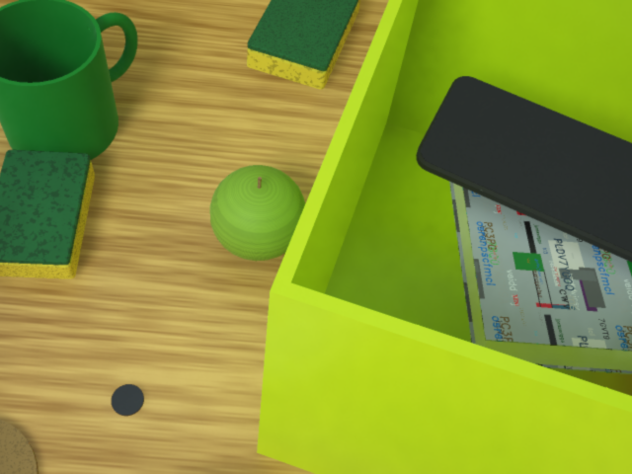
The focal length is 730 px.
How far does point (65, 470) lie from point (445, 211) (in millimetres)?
327

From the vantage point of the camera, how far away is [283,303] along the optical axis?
283 millimetres

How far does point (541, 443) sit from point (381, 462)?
0.112 m

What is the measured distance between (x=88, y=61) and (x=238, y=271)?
179mm

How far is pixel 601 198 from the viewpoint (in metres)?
0.412

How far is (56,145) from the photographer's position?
1.782 ft

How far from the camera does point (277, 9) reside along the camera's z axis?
2.101 ft

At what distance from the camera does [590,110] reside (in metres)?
0.539

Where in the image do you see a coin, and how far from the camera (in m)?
(127, 400), 0.473 m

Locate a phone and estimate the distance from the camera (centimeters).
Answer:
(554, 169), 41.9 centimeters

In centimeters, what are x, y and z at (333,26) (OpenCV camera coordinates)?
(1.5, -18.2, 63.5)

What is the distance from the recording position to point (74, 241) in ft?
1.677

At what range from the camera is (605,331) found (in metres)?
0.374

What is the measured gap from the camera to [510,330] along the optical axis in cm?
36.8

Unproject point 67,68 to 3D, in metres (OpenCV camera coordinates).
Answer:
(-0.201, -0.136, 0.592)

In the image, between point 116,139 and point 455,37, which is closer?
point 455,37

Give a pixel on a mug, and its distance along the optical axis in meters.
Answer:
(47, 54), 0.577 meters

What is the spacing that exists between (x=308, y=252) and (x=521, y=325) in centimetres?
12.8

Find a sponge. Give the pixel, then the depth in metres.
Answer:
(38,215), 0.511 metres
